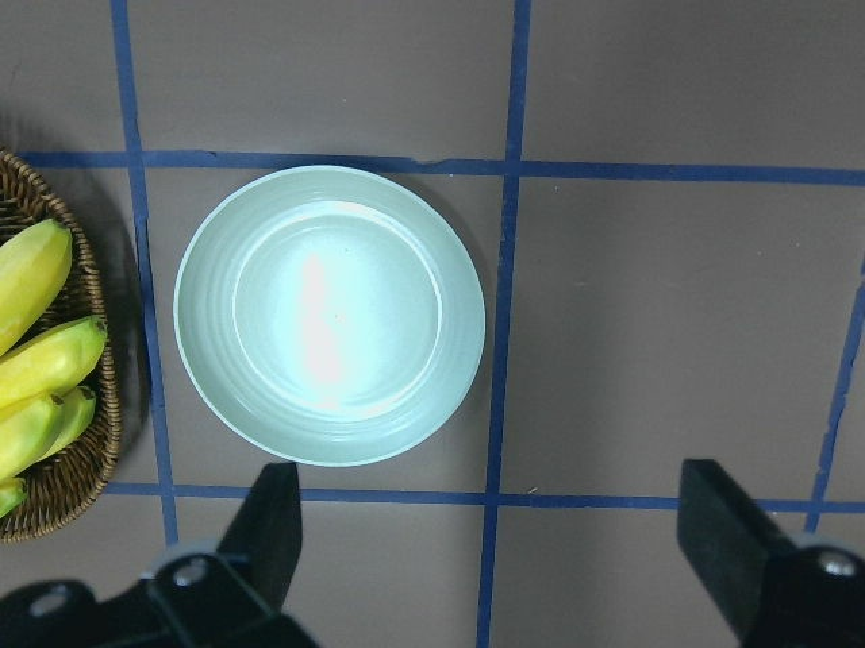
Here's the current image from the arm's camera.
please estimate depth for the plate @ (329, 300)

41.7 cm

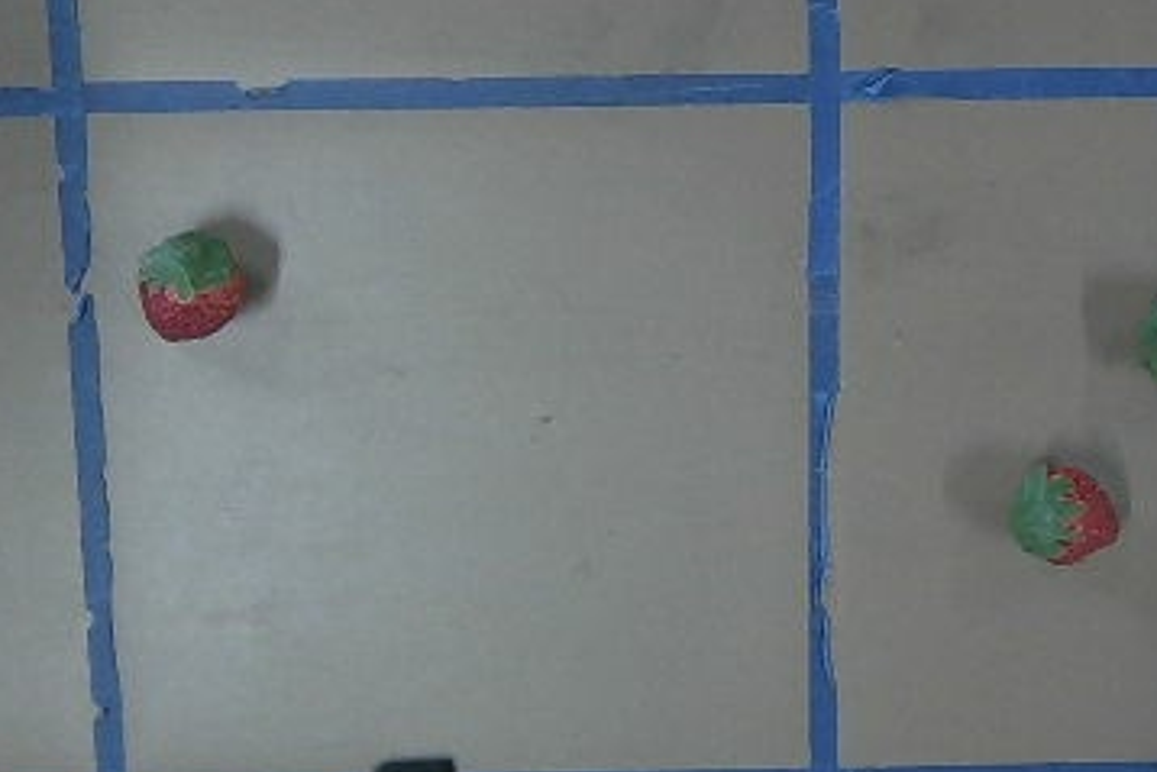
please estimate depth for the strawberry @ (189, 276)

46.3 cm

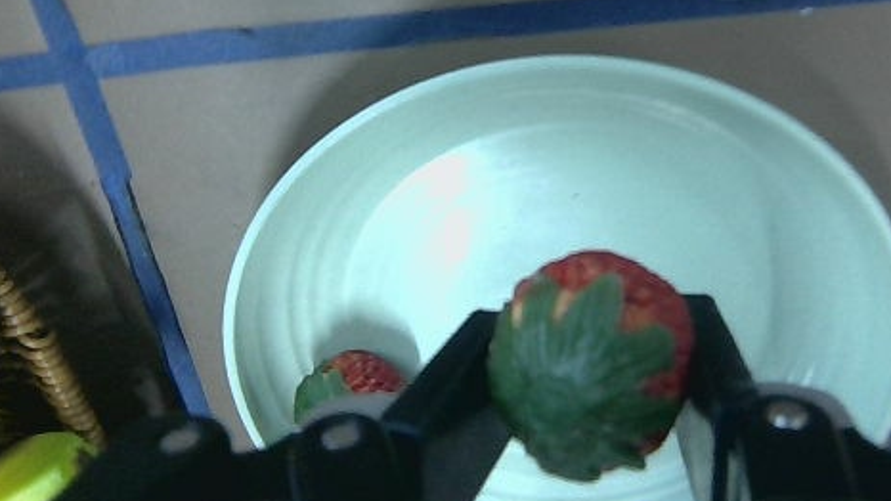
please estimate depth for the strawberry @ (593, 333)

12.6 cm

